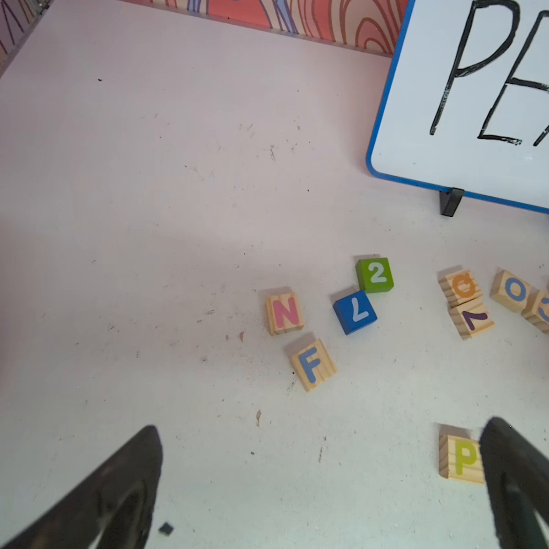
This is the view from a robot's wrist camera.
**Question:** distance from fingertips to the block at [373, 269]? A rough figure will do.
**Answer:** About 216 mm

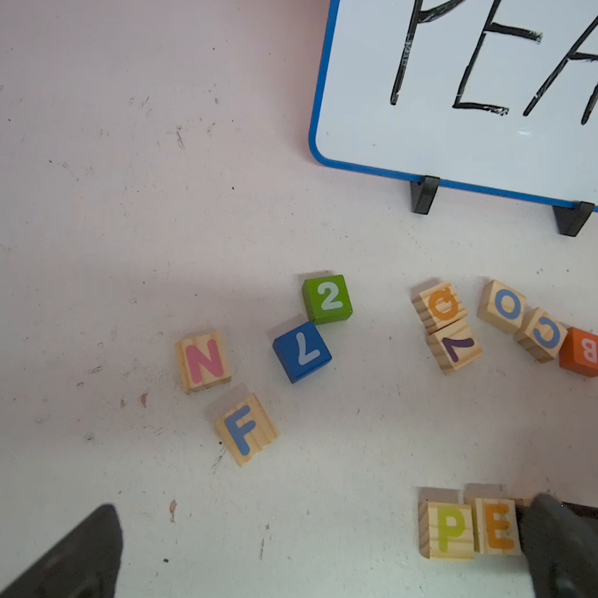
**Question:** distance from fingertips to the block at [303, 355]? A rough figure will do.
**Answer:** About 164 mm

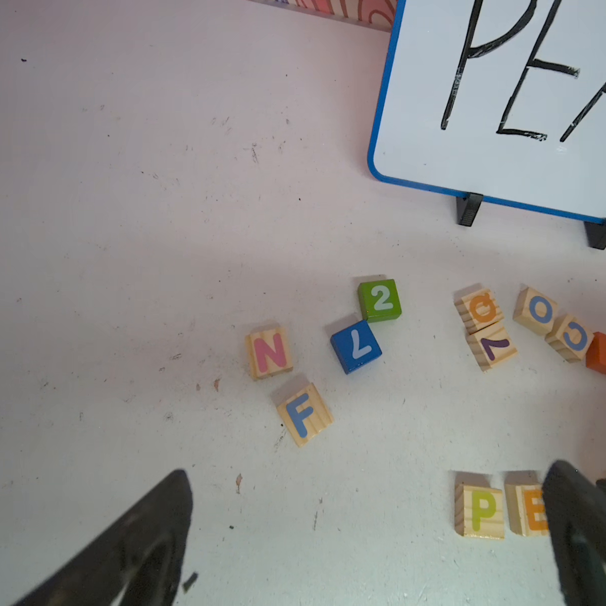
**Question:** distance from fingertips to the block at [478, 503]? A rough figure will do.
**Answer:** About 185 mm

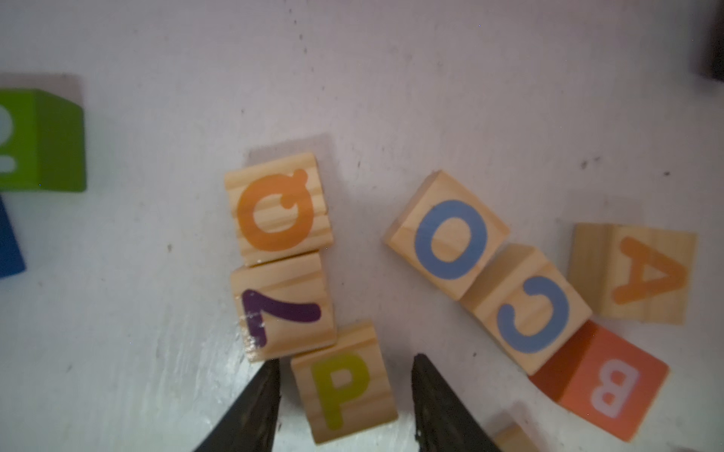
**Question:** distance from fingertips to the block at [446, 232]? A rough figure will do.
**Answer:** About 58 mm

